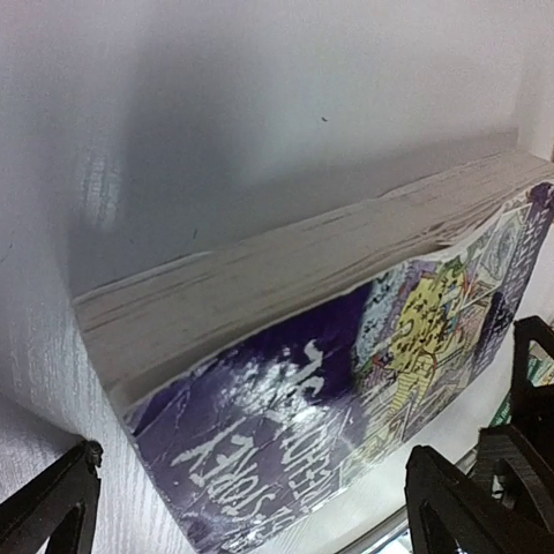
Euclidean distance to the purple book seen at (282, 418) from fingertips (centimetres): 2.2
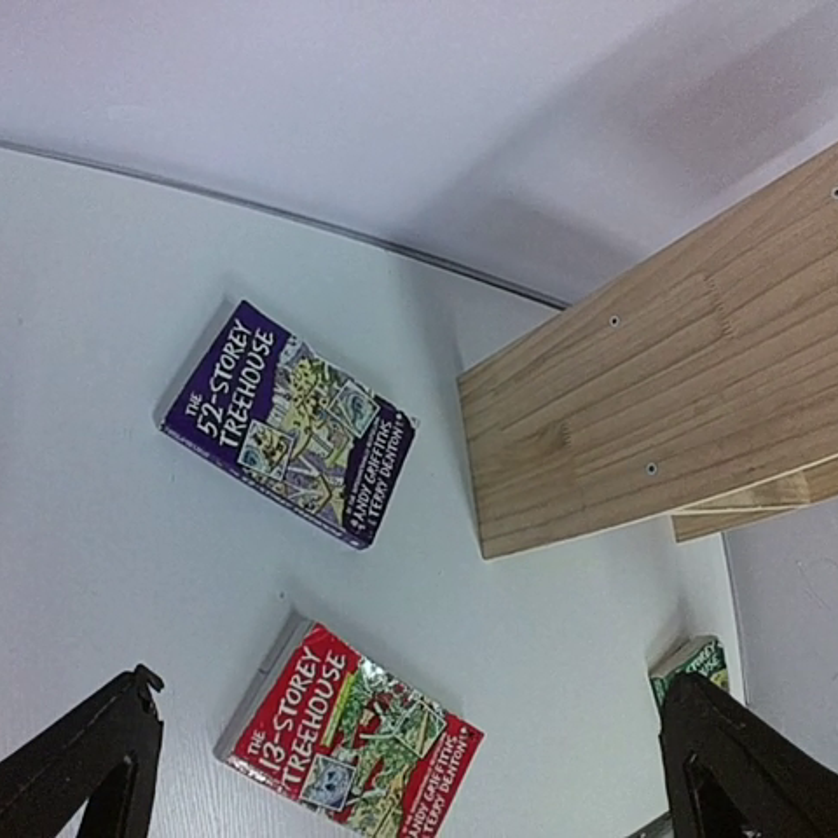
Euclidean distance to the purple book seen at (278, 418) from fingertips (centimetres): 39.8
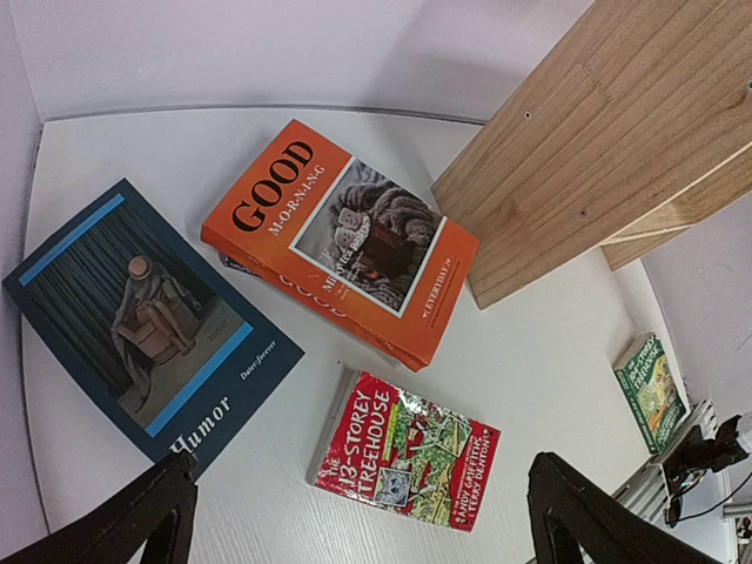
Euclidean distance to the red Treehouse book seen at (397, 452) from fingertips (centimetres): 33.2
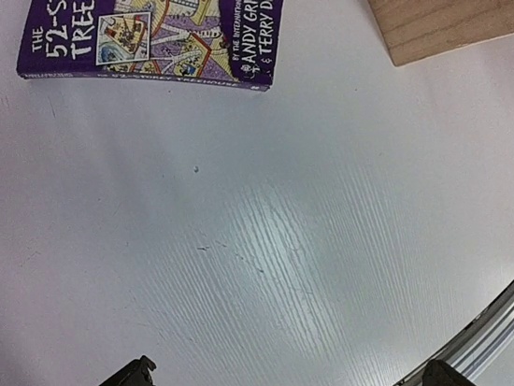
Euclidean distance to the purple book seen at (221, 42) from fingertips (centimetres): 21.7
